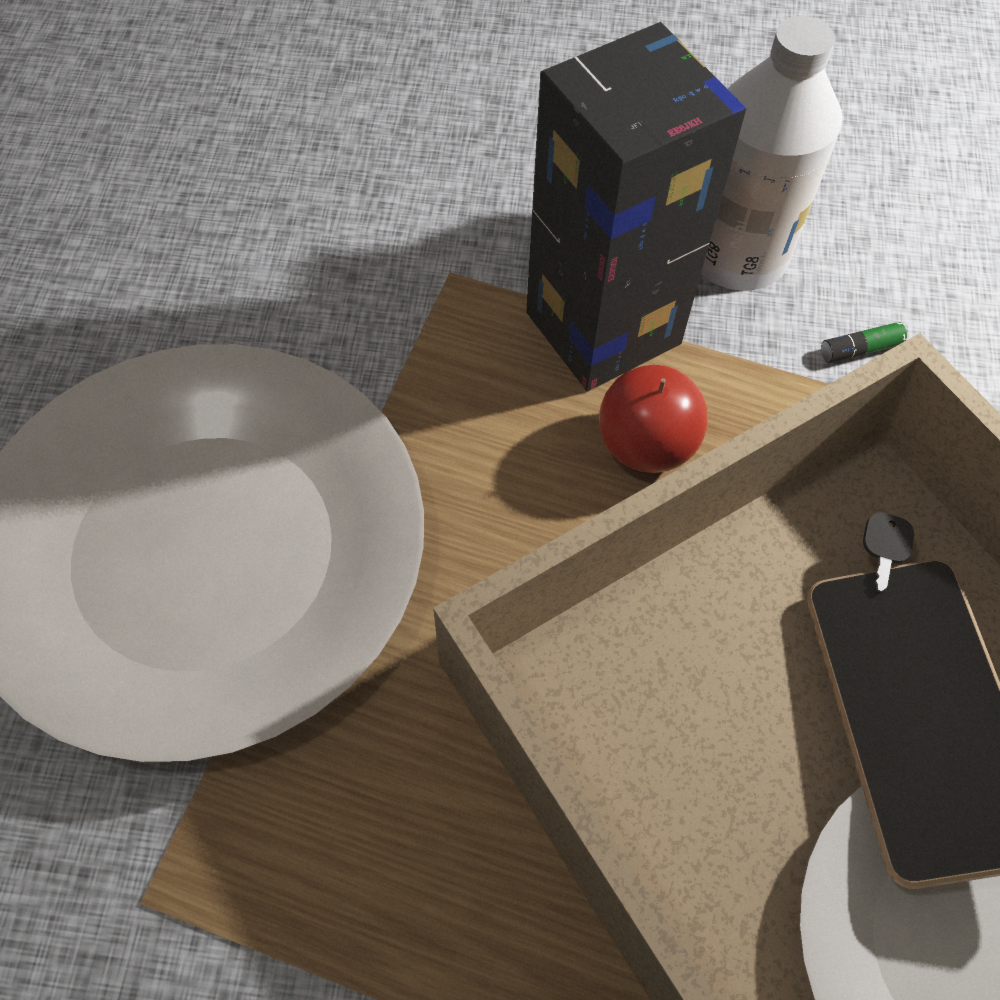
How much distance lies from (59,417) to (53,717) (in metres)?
0.175

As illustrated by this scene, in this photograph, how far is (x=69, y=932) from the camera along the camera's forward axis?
1.625 ft

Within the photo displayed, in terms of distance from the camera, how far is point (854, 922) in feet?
1.608

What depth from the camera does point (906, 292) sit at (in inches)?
26.76

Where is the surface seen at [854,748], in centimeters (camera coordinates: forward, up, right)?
(51.6, -12.0, 17.1)

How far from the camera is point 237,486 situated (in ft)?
1.971

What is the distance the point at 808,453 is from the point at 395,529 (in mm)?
230

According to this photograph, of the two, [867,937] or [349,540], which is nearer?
[867,937]

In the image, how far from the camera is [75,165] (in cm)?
72.0

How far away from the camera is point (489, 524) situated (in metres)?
0.596

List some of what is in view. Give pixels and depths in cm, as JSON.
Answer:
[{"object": "battery", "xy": [863, 342], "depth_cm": 64.4}, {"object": "key", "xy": [887, 543], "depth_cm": 56.0}]

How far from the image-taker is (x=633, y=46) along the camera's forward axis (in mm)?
512

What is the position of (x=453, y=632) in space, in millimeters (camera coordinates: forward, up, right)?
(486, -60, -21)

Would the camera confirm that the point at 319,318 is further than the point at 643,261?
Yes

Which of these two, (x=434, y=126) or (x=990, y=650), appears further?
(x=434, y=126)

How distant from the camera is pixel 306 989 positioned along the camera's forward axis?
48.6cm

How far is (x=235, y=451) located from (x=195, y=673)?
0.435 feet

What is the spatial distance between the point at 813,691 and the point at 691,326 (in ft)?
0.785
